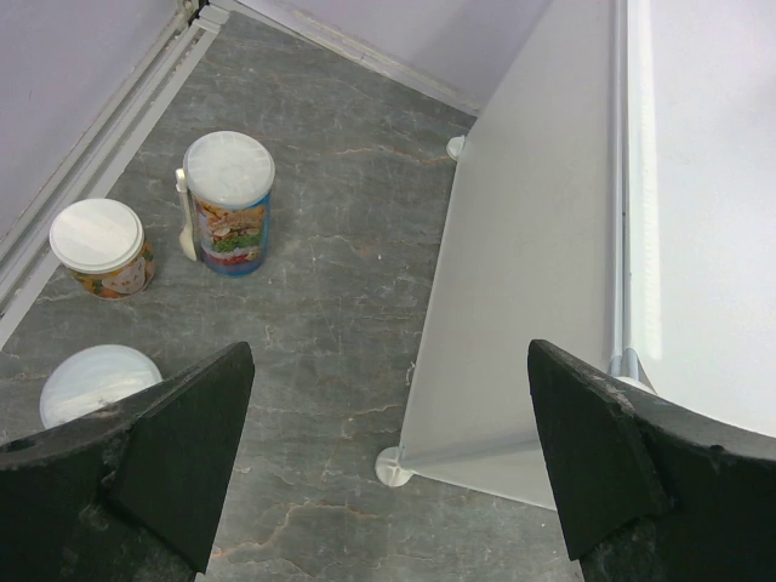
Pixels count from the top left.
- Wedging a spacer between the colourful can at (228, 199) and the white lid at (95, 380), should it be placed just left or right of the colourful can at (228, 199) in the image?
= left
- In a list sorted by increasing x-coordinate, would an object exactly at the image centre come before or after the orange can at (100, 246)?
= after
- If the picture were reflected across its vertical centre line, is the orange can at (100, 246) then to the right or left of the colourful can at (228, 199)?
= right
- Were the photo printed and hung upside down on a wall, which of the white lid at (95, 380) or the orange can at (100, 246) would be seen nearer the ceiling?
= the white lid
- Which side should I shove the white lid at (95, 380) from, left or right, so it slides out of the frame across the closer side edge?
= right
